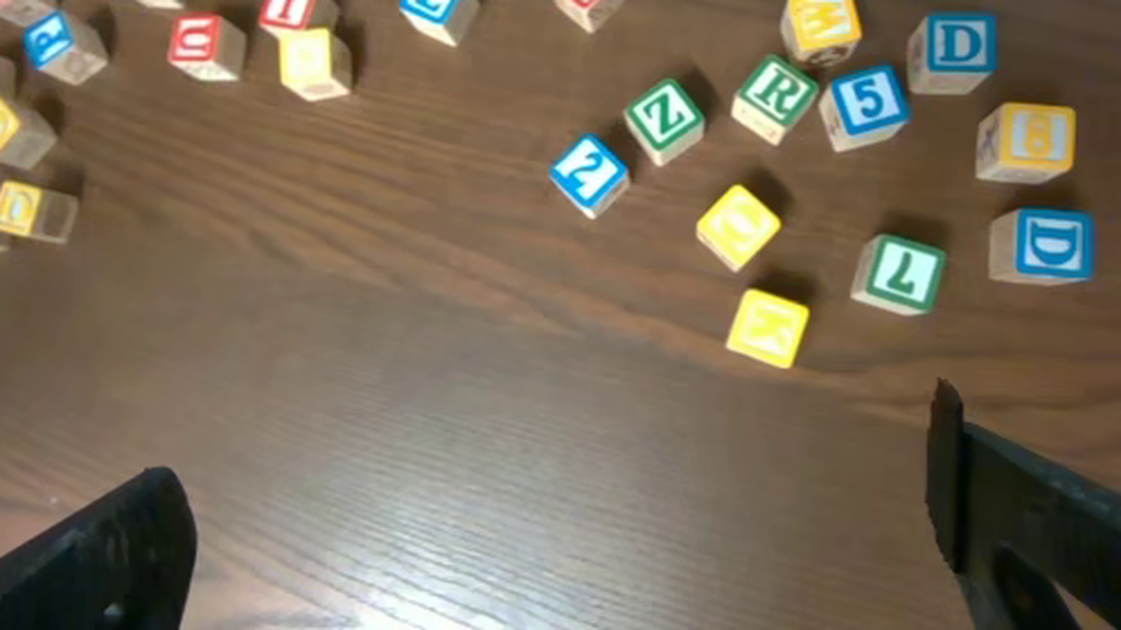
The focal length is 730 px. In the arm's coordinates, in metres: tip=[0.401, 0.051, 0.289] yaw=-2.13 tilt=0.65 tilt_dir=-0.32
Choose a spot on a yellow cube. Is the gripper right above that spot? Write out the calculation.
Yellow cube: pixel (772, 319)
Where the gripper would land: (638, 420)
Error right in the picture: about 0.066 m
Error up in the picture: about 0.049 m
Picture right, in the arm's axes = (cos(yaw), sin(yaw)) = (cos(-2.13), sin(-2.13)) = (-0.531, -0.848)
Picture up, in the arm's axes = (-sin(yaw), cos(yaw)) = (0.848, -0.531)
Move = error right * picture right + error up * picture up = 0.066 * (-0.531, -0.848) + 0.049 * (0.848, -0.531) = (0.007, -0.082) m
New position = tip + move = (0.401, 0.051) + (0.007, -0.082) = (0.408, -0.031) m
Distance to move = sqrt(0.007^2 + (-0.082)^2) = 0.082 m
Lined up (within 0.02 m)? 0.082 >= 0.02, so no
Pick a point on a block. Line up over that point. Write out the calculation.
Block: pixel (1043, 240)
Where the gripper would land: (638, 420)
Error right in the picture: about 0.187 m
Error up in the picture: about 0.084 m
Picture right, in the arm's axes = (cos(yaw), sin(yaw)) = (cos(-2.13), sin(-2.13)) = (-0.531, -0.848)
Picture up, in the arm's axes = (-sin(yaw), cos(yaw)) = (0.848, -0.531)
Move = error right * picture right + error up * picture up = 0.187 * (-0.531, -0.848) + 0.084 * (0.848, -0.531) = (-0.028, -0.203) m
New position = tip + move = (0.401, 0.051) + (-0.028, -0.203) = (0.373, -0.152) m
Distance to move = sqrt((-0.028)^2 + (-0.203)^2) = 0.205 m
Already lined up (within 0.02 m)? 0.205 >= 0.02, so no
